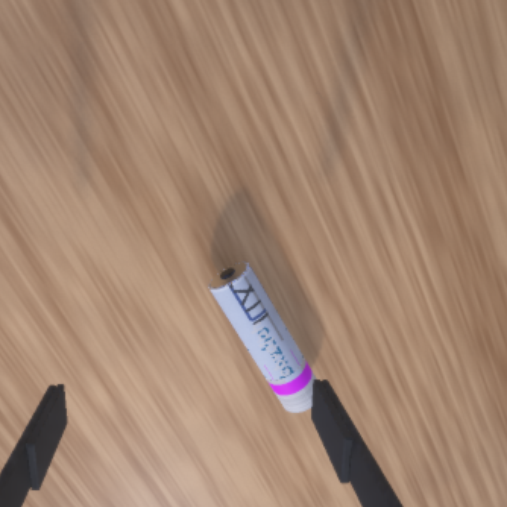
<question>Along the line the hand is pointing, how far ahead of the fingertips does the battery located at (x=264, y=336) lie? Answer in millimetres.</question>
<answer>25 millimetres.</answer>
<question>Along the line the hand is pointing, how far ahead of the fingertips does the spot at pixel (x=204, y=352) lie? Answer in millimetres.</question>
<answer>43 millimetres.</answer>
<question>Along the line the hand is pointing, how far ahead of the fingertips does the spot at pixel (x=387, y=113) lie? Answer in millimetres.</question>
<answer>42 millimetres.</answer>
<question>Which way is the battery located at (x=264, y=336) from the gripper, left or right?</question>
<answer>Right.</answer>
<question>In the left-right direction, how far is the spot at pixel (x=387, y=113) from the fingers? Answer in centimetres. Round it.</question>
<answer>8 centimetres right.</answer>
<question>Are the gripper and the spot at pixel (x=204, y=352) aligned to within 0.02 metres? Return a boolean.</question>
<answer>True</answer>
